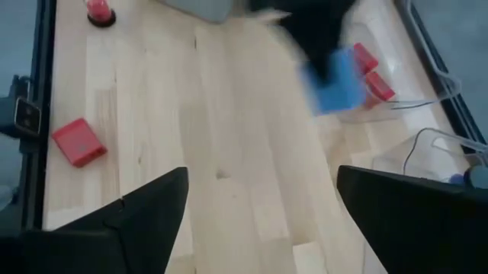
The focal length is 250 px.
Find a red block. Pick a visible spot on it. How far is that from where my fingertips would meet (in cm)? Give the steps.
Where the fingertips would meet: at (267, 178), depth ≈ 10.9 cm
Red block: at (81, 148), depth ≈ 33.9 cm
Forward = object depth - fingertip depth = 33.9 - 10.9 = 23.0 cm
Right of the fingertips ≈ -23.3 cm
Down from the fingertips ≈ -0.3 cm
Distance = √(forward² + right² + down²) = √(23.0² + (-23.3)² + (-0.3)²) = 32.7 cm
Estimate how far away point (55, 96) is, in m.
0.384
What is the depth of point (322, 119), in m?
0.448
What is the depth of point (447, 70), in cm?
52.9
